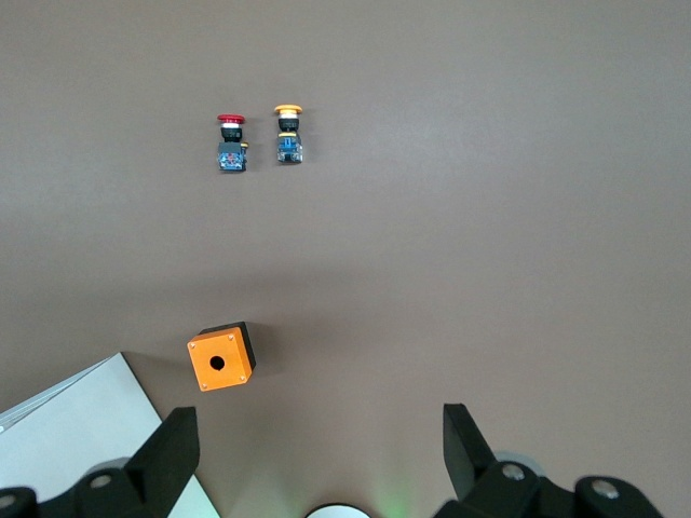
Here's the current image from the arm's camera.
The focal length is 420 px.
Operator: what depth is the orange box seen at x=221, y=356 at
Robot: That's 0.602 m.
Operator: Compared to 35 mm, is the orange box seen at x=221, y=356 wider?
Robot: yes
